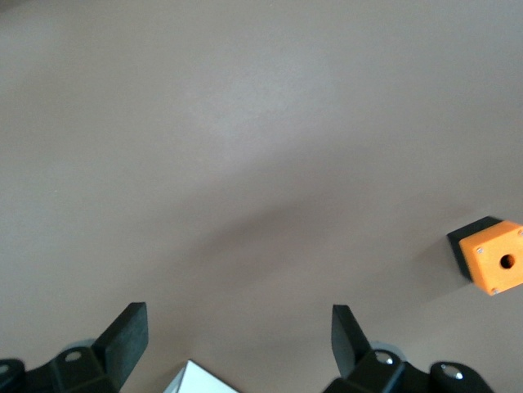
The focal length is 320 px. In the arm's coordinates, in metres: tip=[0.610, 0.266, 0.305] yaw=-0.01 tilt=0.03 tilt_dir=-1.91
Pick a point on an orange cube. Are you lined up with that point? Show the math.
Orange cube: at (495, 259)
Going straight down, the gripper lands at: (256, 207)
Gap right in the picture ≈ 0.325 m
Gap up in the picture ≈ -0.067 m
Picture right, in the arm's axes = (cos(yaw), sin(yaw)) = (cos(-0.01), sin(-0.01)) = (1.000, -0.010)
Picture up, in the arm's axes = (-sin(yaw), cos(yaw)) = (0.010, 1.000)
Move = gap right * picture right + gap up * picture up = 0.325 * (1.000, -0.010) + (-0.067) * (0.010, 1.000) = (0.324, -0.070) m
New position = tip + move = (0.610, 0.266) + (0.324, -0.070) = (0.934, 0.196) m
Distance to move = sqrt(0.324^2 + (-0.070)^2) = 0.331 m
Lined up (within 0.02 m)? 0.331 >= 0.02, so no
